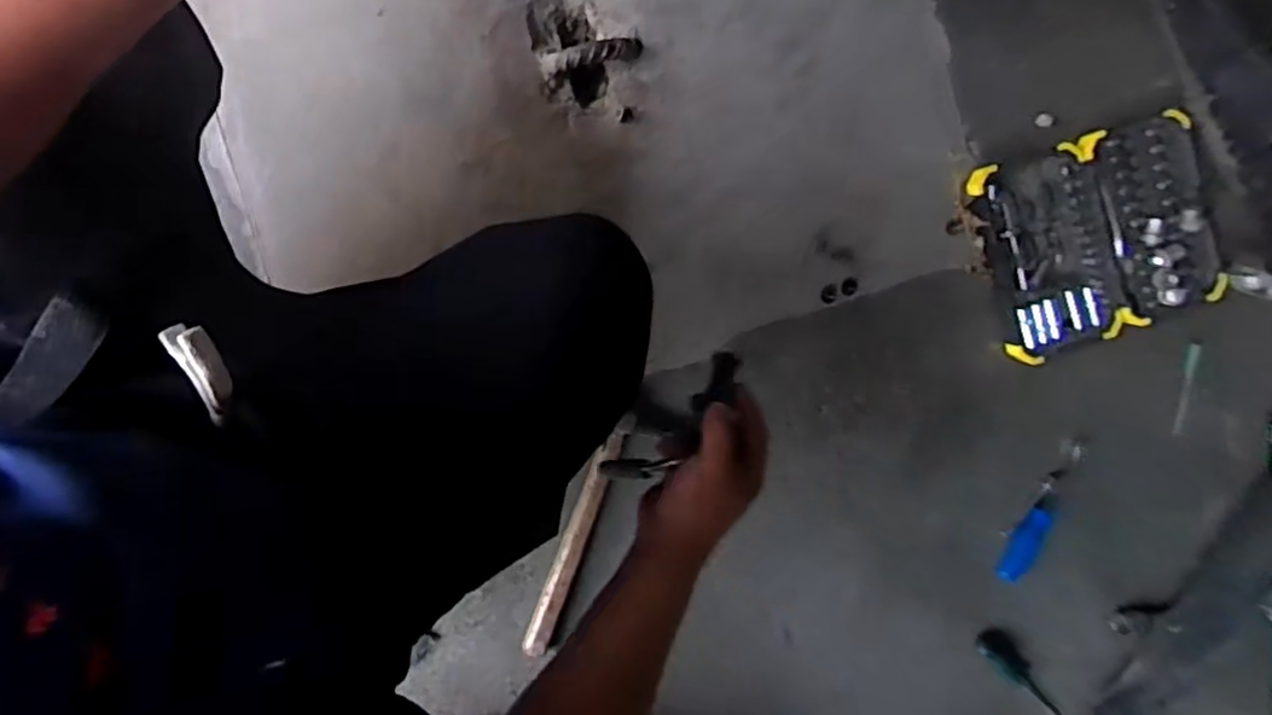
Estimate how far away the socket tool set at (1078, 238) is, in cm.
98.7
